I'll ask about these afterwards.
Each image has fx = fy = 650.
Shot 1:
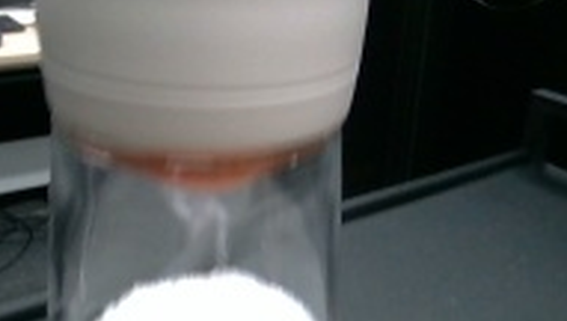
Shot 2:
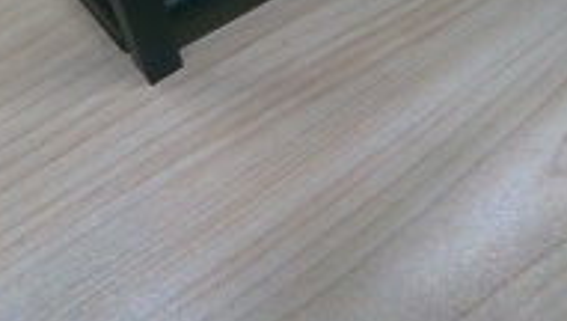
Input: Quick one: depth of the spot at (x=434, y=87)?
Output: around 0.20 m
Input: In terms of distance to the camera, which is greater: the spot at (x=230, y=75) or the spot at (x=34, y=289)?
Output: the spot at (x=230, y=75)
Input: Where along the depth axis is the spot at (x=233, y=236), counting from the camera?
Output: around 0.18 m
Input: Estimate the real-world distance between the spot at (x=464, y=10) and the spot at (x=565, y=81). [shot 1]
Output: around 0.24 m
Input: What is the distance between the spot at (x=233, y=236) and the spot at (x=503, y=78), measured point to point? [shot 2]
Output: around 0.10 m
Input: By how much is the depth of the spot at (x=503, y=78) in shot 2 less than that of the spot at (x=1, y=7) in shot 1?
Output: 1.40 m
